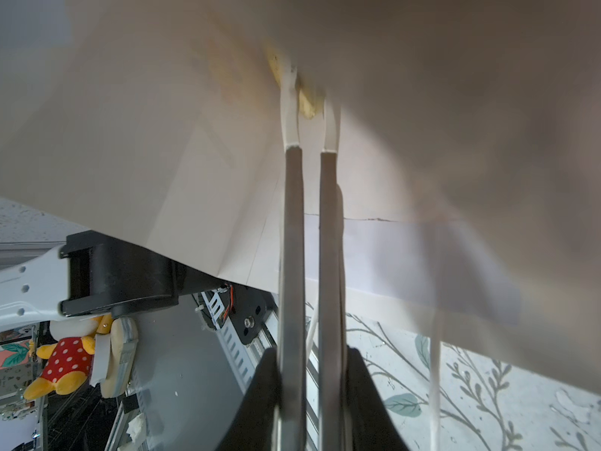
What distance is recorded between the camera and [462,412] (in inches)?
6.22

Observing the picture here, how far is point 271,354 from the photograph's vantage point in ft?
0.253

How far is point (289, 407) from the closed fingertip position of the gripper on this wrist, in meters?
0.030

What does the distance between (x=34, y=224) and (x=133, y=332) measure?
0.265 metres

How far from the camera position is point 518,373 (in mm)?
139

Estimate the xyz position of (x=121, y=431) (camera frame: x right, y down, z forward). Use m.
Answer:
(-0.392, 0.424, 0.586)

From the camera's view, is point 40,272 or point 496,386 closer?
point 496,386

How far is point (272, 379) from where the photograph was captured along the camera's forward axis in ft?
0.227

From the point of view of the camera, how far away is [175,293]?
0.869ft

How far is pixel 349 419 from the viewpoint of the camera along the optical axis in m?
0.063

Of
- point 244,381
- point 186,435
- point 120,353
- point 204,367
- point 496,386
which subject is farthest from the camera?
point 120,353

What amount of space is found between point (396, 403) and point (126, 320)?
60.5 cm

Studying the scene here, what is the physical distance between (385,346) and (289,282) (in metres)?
0.151

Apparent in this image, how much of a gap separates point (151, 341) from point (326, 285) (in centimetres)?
57.7

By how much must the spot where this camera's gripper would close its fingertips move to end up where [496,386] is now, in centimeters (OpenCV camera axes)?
(11.3, 4.2, 5.1)

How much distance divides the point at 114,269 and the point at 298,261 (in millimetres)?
217

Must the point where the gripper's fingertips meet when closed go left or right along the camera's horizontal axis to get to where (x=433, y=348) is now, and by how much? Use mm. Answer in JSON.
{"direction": "right", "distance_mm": 87}

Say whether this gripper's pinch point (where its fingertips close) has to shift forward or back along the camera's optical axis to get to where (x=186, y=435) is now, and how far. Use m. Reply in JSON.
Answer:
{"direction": "forward", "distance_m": 0.317}

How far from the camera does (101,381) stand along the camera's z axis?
0.563 meters

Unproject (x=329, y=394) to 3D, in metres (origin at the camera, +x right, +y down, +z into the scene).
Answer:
(0.008, 0.044, 0.070)

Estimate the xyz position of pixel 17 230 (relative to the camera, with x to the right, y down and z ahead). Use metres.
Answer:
(-0.504, 0.007, 0.477)

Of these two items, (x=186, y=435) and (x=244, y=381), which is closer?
(x=244, y=381)

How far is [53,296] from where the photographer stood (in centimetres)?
22.4

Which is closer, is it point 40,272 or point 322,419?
point 322,419

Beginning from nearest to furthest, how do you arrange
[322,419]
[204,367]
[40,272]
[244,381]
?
[322,419] → [40,272] → [244,381] → [204,367]

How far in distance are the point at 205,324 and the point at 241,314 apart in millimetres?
112

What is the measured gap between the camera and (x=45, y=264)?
23.1 centimetres
